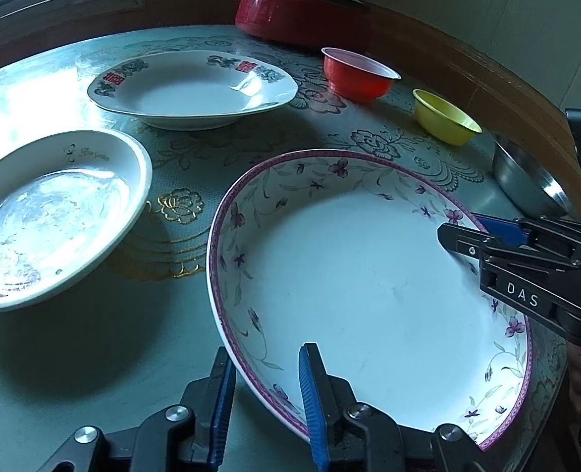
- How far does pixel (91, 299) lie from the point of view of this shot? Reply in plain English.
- Relative to the camera, pixel (91, 299) sits at a depth of 12.9 centimeters.
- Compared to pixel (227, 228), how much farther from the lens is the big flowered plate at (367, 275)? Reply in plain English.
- The big flowered plate at (367, 275) is more remote from the camera than pixel (227, 228) by 2.3 centimeters.
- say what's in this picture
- A table with a patterned cover holds white decorated dishes and some small bowls, with black gripper parts around the nearest dish.
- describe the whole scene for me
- Several dishes and small bowls sit on a shiny patterned table cover. A white dish with a purple floral border is tilted up in the middle, with a black gripper at its right edge and more black fingers at the bottom. Red, yellow and metal bowls are toward the upper right, and part of a dark red container shows at the top.
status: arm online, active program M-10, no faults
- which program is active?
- M-10
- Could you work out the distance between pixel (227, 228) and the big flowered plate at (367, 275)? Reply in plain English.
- A string stretched from pixel (227, 228) to the big flowered plate at (367, 275) would measure 8.4 centimeters.
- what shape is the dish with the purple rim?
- round
